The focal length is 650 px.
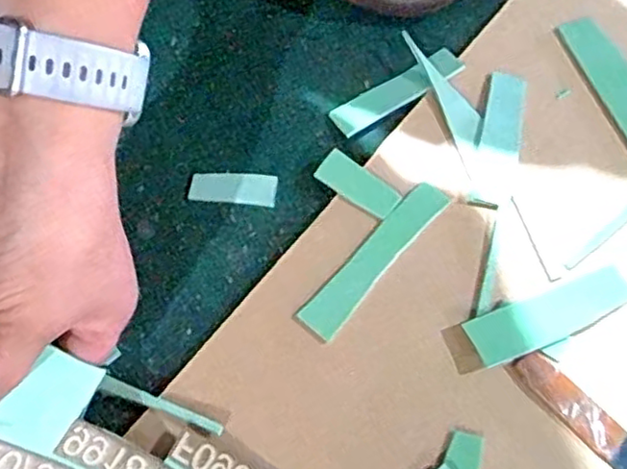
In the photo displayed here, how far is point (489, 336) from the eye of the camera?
331 millimetres

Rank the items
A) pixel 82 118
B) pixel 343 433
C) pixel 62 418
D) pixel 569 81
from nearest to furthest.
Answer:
pixel 82 118 < pixel 62 418 < pixel 343 433 < pixel 569 81

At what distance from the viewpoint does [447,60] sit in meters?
0.405

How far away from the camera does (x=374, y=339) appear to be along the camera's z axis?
338mm

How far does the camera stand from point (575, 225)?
0.362 meters

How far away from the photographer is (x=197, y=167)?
38.0 cm

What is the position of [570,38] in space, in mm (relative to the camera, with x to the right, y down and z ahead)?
(164, -125, 416)

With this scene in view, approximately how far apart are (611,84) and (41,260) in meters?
0.344

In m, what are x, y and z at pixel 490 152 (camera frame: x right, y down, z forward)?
(0.103, -0.048, 0.377)

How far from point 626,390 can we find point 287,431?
17.1 centimetres

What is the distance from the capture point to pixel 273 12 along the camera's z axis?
1.367 ft

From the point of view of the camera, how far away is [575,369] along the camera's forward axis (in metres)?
0.330

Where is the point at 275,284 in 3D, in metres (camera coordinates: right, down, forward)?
(-0.020, 0.027, 0.350)

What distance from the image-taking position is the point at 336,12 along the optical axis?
417mm

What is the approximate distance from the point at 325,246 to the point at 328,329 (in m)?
0.048

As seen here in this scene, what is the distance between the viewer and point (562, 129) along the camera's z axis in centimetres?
39.5

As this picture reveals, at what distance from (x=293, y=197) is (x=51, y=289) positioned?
17.3cm

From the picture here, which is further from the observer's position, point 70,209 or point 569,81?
point 569,81

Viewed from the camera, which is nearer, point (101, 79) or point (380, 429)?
point (101, 79)

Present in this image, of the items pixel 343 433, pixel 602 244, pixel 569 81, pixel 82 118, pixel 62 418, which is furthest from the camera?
pixel 569 81

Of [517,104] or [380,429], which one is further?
[517,104]

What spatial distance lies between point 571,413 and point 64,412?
239mm

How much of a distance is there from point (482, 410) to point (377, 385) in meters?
0.053
